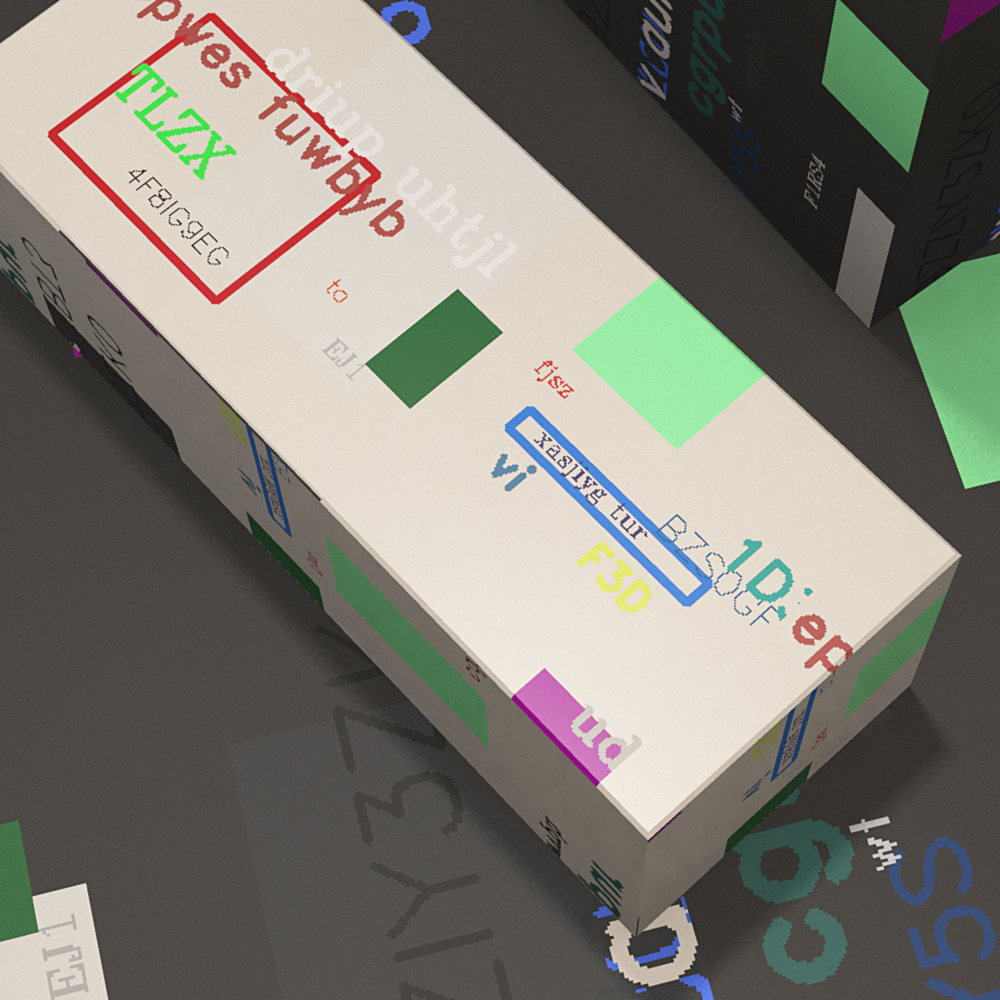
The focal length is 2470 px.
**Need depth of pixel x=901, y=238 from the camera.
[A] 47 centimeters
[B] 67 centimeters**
[A] 47 centimeters

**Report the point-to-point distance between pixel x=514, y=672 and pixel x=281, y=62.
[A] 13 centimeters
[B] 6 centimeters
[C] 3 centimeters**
[A] 13 centimeters

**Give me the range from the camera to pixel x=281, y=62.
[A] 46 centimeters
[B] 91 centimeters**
[A] 46 centimeters

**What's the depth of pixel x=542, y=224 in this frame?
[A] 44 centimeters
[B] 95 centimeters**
[A] 44 centimeters

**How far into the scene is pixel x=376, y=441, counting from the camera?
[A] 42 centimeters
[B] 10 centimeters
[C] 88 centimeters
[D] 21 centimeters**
[A] 42 centimeters

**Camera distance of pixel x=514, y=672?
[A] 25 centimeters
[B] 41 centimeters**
[B] 41 centimeters

